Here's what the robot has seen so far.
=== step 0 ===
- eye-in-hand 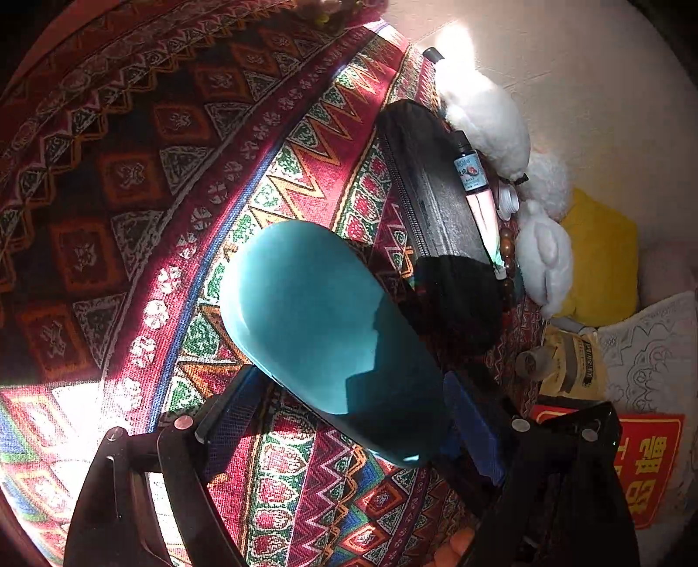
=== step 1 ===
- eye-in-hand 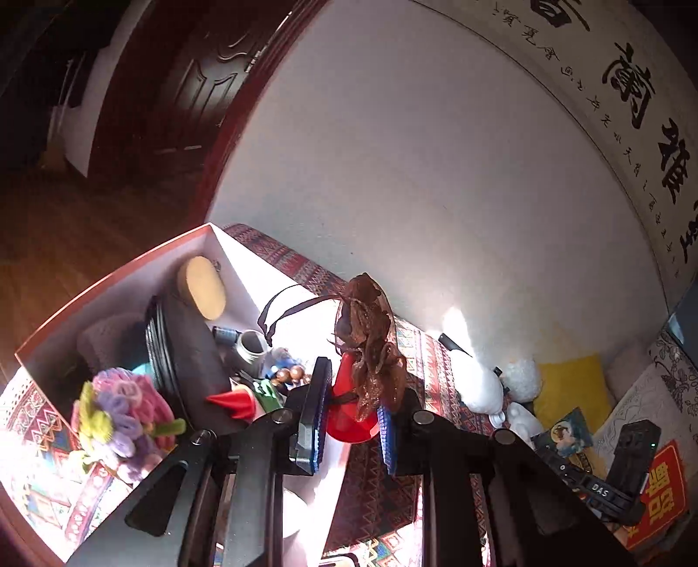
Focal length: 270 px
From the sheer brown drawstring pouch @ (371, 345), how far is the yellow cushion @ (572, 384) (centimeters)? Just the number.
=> 110.9
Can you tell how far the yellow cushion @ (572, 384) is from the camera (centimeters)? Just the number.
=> 74.6
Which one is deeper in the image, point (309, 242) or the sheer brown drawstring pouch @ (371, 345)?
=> point (309, 242)
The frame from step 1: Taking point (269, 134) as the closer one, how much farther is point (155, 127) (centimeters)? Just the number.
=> 39.2
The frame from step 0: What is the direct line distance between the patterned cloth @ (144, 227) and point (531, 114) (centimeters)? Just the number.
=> 66.6
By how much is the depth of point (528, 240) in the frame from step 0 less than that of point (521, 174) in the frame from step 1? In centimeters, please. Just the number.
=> 22.6
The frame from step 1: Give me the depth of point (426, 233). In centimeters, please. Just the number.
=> 68.9
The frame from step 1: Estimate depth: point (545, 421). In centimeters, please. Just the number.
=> 72.3
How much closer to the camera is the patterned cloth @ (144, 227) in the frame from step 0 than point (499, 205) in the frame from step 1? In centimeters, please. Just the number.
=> 51.8
